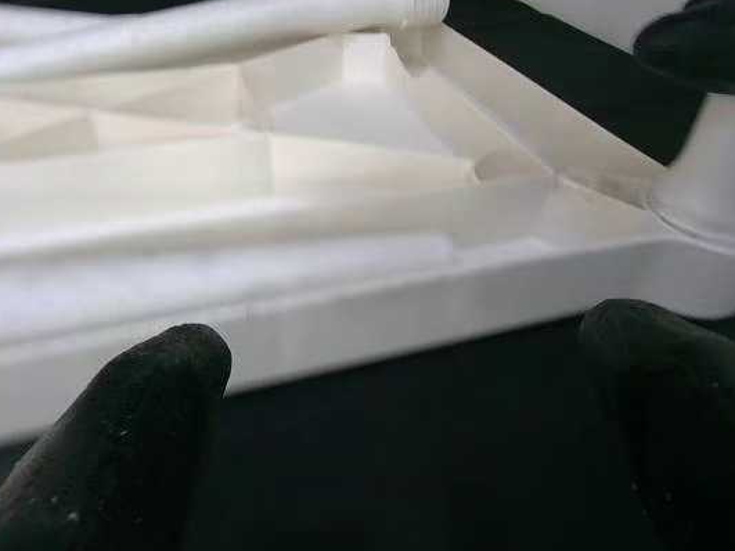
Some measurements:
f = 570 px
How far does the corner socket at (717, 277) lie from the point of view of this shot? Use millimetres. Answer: Approximately 211 mm
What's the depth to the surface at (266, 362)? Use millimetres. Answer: Approximately 181 mm
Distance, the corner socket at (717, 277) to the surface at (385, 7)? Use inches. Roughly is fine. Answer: Approximately 11 in
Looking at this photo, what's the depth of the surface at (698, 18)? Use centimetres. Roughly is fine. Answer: Approximately 16 cm
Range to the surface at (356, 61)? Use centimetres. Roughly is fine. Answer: Approximately 40 cm
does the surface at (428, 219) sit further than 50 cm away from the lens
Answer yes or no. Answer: No
